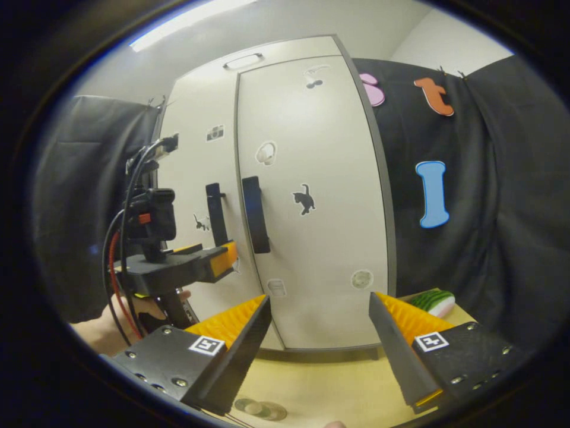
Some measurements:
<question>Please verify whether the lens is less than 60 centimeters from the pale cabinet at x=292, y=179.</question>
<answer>yes</answer>
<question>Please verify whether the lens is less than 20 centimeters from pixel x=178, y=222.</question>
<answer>no</answer>
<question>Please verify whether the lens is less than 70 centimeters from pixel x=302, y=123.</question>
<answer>yes</answer>
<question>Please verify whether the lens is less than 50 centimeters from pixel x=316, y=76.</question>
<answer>yes</answer>
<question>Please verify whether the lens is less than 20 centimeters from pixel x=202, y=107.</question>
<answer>no</answer>
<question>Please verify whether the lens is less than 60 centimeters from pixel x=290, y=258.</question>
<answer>yes</answer>
